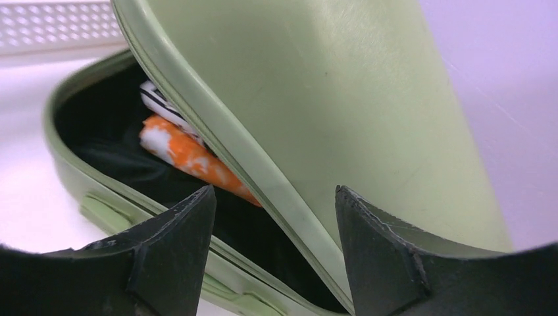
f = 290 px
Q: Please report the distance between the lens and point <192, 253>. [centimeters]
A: about 10.7 centimetres
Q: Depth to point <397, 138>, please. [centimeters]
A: about 23.3 centimetres
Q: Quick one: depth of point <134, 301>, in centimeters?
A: about 6.5 centimetres
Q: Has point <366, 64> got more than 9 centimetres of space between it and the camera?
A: yep
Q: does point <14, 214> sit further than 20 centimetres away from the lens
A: yep
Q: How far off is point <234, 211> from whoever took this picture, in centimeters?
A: about 35.8 centimetres
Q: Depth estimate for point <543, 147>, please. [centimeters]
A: about 51.1 centimetres
